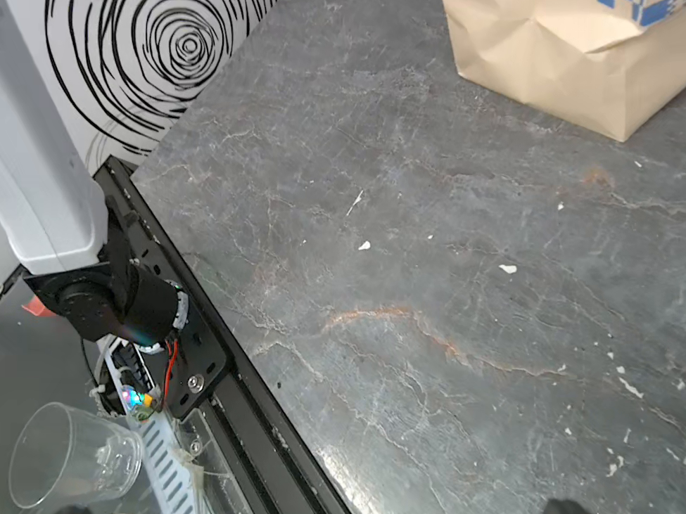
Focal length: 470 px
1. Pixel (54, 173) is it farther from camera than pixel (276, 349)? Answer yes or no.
no
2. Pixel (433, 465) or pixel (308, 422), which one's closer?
Pixel (433, 465) is nearer the lens.
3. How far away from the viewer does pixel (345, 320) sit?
I'd say 37.8 centimeters.
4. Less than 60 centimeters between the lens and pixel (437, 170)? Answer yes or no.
yes
